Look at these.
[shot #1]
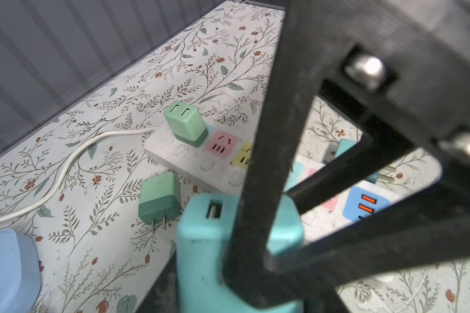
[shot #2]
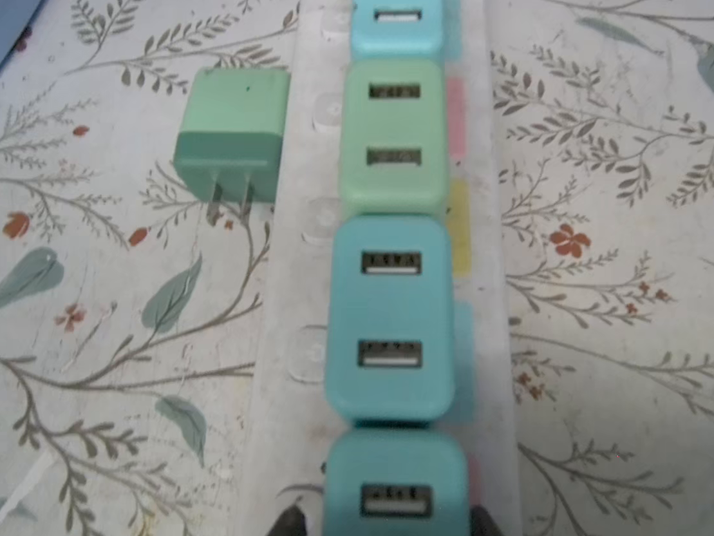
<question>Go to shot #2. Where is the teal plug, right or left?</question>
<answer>Left</answer>
